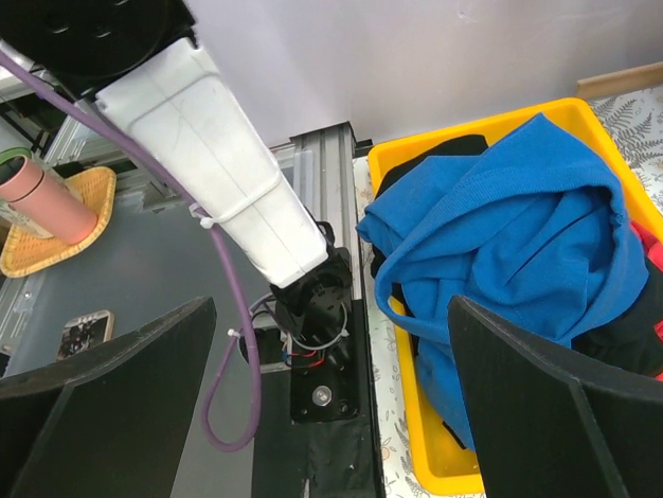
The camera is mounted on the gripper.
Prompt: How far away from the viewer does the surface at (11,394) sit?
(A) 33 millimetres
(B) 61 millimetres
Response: (B) 61 millimetres

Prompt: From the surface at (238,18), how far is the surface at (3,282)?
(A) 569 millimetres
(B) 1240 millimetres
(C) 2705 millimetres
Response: (A) 569 millimetres

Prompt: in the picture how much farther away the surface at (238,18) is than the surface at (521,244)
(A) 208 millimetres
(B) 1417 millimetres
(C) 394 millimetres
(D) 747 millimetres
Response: (A) 208 millimetres

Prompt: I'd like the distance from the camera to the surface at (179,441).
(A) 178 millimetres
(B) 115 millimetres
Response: (B) 115 millimetres

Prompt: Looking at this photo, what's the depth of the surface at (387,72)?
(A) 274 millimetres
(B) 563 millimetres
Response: (B) 563 millimetres

